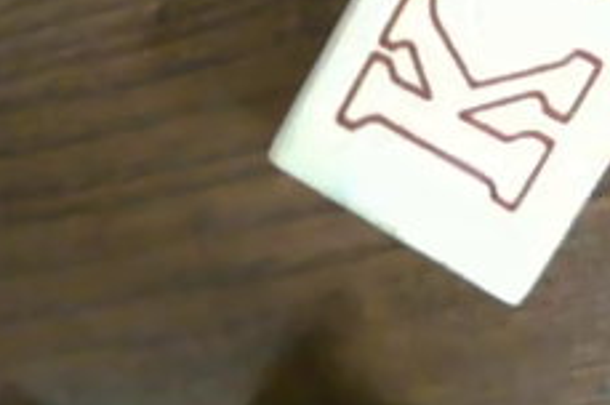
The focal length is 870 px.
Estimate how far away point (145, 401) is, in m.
0.126
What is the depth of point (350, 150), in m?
0.087
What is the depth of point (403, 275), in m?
0.118
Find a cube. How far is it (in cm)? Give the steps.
Position in the image: (488, 70)
Edges: (341, 20), (600, 172)
Apparent span = sqrt((600 - 341)^2 + (172 - 20)^2) = 300 px
Physical span: about 2.9 cm
Distance from the camera = focal length * physical span / apparent span = 870 * 2.9 / 300 = 8.4 cm
